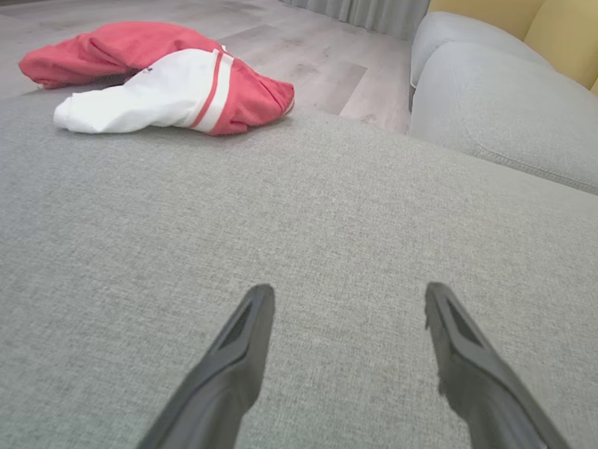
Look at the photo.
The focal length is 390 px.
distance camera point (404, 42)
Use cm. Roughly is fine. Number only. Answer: 326
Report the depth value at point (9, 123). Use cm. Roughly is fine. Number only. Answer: 30
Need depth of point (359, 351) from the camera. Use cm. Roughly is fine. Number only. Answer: 17
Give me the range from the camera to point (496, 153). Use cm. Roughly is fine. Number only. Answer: 57
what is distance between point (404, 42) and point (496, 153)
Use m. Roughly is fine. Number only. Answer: 3.09
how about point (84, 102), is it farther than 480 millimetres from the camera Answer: Nope.
